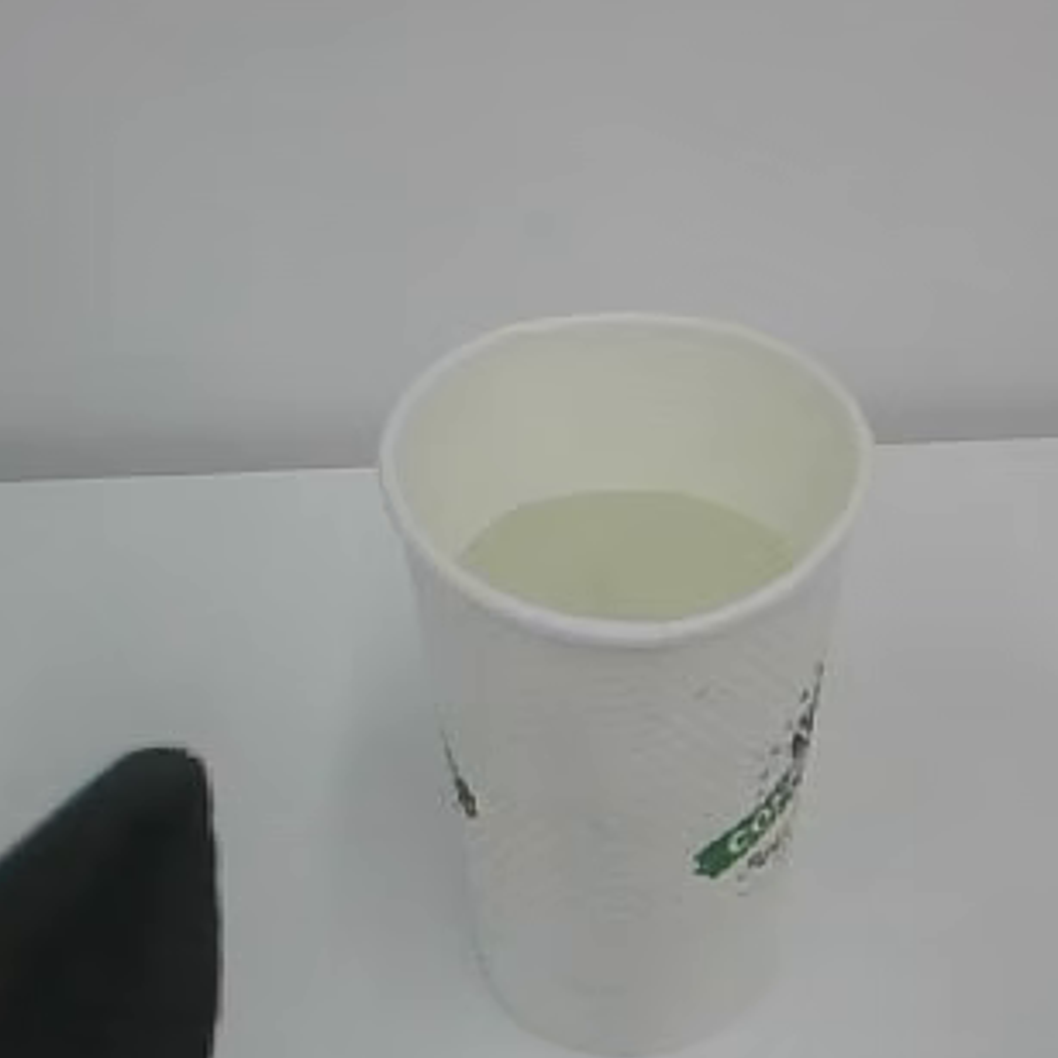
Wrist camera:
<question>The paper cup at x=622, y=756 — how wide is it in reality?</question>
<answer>Approximately 2.5 inches.</answer>
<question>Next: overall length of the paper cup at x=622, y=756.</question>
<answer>Approximately 5.2 inches.</answer>
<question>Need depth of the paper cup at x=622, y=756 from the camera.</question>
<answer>Approximately 9.9 inches.</answer>
